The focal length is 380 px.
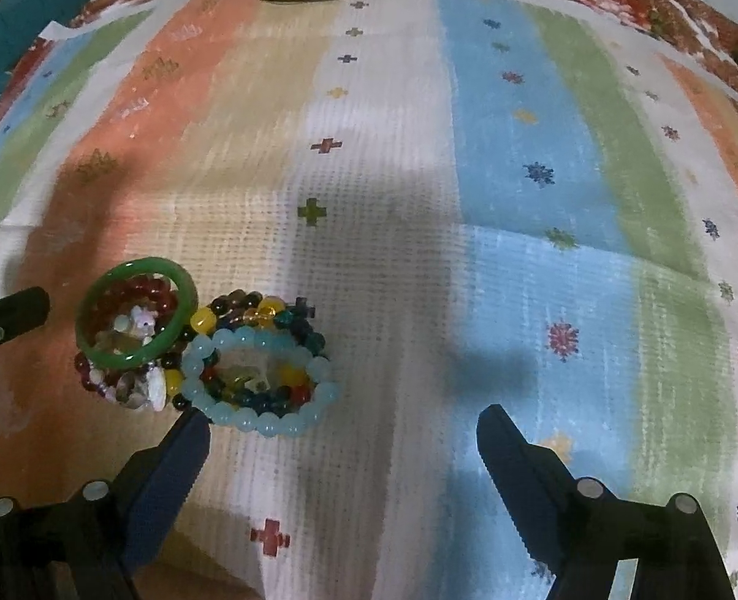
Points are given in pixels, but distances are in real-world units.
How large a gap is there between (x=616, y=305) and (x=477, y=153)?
0.13 m

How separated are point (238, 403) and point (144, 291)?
92mm

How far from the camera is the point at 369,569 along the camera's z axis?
141mm

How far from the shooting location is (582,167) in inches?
9.09

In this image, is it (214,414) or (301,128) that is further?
(301,128)

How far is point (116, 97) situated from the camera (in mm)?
267

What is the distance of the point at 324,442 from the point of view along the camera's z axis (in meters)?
0.17

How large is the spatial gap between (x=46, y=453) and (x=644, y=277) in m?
0.39

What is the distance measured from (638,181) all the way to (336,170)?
23.3cm

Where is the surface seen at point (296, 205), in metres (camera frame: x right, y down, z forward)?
(-0.041, -0.055, 0.211)

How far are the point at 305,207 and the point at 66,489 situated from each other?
224 millimetres

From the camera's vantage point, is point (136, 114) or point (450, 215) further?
point (136, 114)

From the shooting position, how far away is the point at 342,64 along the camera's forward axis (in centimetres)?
26.8

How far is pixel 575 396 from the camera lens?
172 millimetres

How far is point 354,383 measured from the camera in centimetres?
17.6

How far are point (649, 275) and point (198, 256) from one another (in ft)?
0.93

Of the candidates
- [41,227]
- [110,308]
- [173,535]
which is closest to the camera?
[173,535]

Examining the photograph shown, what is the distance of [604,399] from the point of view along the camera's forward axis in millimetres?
171

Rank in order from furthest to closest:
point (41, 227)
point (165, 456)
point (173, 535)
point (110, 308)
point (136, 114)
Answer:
point (136, 114) > point (41, 227) > point (110, 308) > point (173, 535) > point (165, 456)

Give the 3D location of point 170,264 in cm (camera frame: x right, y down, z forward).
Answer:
(-11.6, -2.2, 19.8)

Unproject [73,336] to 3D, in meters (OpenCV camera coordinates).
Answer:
(-0.183, 0.021, 0.181)

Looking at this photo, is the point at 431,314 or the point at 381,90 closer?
the point at 431,314

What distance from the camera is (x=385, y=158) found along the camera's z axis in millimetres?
225
